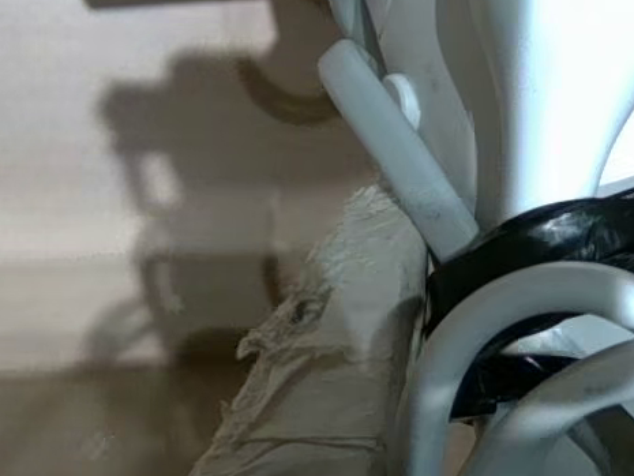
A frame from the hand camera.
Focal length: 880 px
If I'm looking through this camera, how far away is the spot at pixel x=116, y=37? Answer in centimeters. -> 30 cm
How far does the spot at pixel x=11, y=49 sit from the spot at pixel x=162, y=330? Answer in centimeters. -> 10 cm
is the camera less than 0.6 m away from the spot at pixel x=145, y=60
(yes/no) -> yes
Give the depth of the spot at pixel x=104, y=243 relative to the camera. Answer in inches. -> 13 in
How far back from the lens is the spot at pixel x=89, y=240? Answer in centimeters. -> 32 cm
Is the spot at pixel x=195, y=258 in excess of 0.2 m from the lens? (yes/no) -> yes
